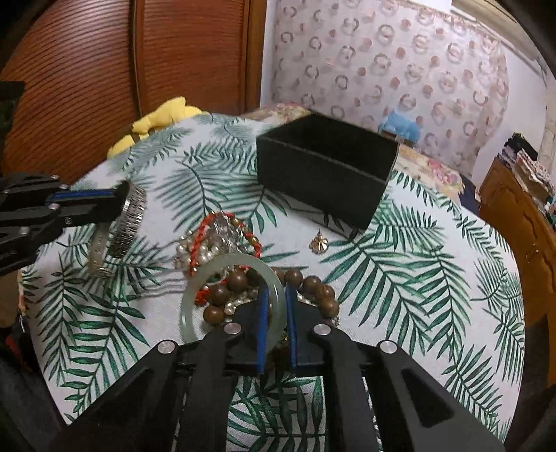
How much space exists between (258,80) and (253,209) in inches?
92.55

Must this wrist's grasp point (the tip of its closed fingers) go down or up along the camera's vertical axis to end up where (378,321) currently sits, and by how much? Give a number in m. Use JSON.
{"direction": "down", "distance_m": 0.027}

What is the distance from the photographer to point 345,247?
0.18 metres

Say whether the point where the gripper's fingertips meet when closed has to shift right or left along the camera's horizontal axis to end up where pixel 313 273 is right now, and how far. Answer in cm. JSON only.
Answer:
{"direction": "right", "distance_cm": 2.7}

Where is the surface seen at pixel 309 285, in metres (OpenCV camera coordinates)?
(0.021, 0.032, 0.134)

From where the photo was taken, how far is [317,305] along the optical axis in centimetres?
12.4

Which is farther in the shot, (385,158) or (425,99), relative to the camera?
(425,99)

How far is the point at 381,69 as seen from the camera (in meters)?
1.29

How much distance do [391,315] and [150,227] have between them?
0.741 feet

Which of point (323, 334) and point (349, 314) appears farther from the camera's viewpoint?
point (349, 314)

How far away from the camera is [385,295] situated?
0.15 metres

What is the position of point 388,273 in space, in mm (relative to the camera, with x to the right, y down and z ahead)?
(94, 33, 162)

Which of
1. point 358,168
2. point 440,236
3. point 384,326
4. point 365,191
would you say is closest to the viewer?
point 384,326

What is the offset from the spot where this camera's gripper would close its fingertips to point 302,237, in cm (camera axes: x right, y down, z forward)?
(2.0, -3.4, 5.6)

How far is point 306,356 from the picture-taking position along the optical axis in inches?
2.72

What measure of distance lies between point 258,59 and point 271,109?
1.11 meters

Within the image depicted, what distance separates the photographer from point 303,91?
182.0 centimetres

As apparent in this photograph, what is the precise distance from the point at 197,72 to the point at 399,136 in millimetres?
1605

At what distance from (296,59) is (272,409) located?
2394mm

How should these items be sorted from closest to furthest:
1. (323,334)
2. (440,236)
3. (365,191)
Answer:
1. (323,334)
2. (365,191)
3. (440,236)

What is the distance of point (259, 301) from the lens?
0.339 ft

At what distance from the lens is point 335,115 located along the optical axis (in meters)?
1.83

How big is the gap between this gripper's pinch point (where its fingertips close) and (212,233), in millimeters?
65

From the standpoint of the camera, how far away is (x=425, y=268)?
0.17 meters

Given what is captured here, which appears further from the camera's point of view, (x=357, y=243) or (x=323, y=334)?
(x=357, y=243)

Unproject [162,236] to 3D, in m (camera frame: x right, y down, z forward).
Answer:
(-0.105, 0.002, 0.177)

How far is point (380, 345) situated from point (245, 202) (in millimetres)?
178
